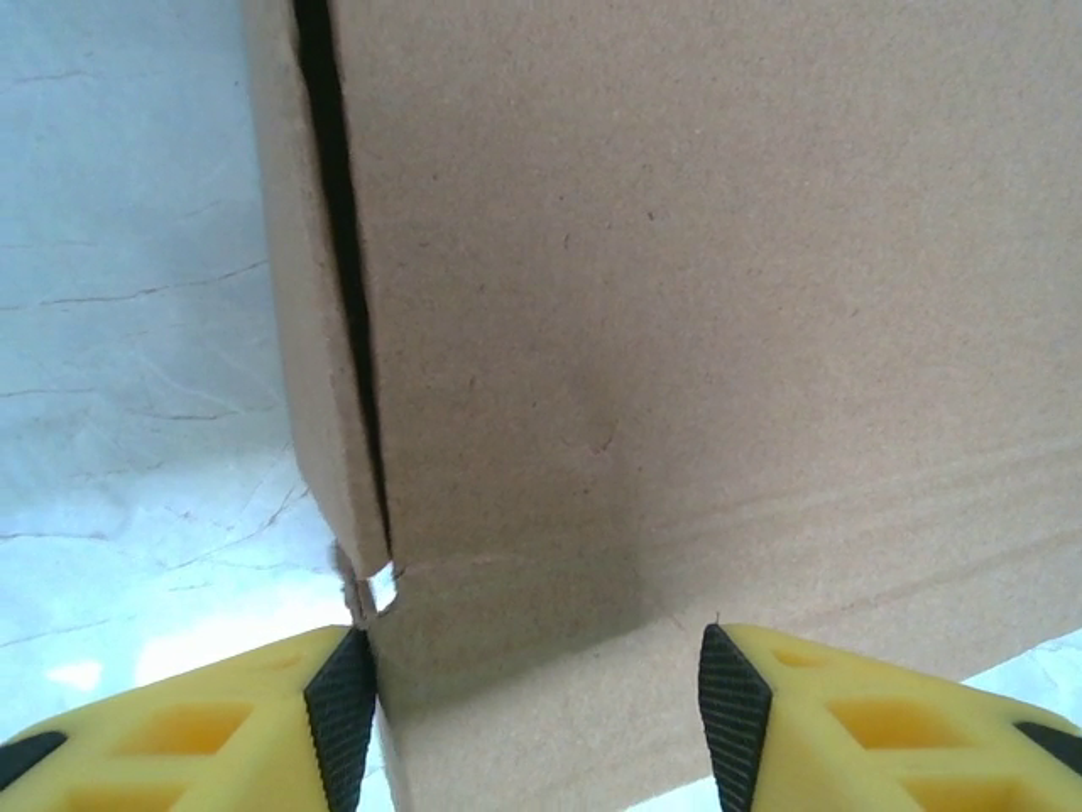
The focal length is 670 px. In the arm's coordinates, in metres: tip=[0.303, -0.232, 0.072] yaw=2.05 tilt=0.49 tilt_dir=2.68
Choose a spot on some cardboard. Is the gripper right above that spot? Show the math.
Cardboard: at (722, 279)
Spot straight below the gripper: (512, 629)
Gap right in the picture ≈ 0.046 m
Gap up in the picture ≈ 0.053 m
Picture right, in the arm's axes = (cos(yaw), sin(yaw)) = (cos(2.05), sin(2.05)) = (-0.461, 0.887)
Picture up, in the arm's axes = (-sin(yaw), cos(yaw)) = (-0.887, -0.461)
Move = gap right × picture right + gap up × picture up = 0.046 × (-0.461, 0.887) + 0.053 × (-0.887, -0.461) = (-0.068, 0.016) m
Goal = tip + move = (0.303, -0.232) + (-0.068, 0.016) = (0.235, -0.216) m
Length of the move = √((-0.068)² + 0.016²) = 0.070 m
Lined up (within 0.02 m)? 0.070 ≥ 0.02, so no
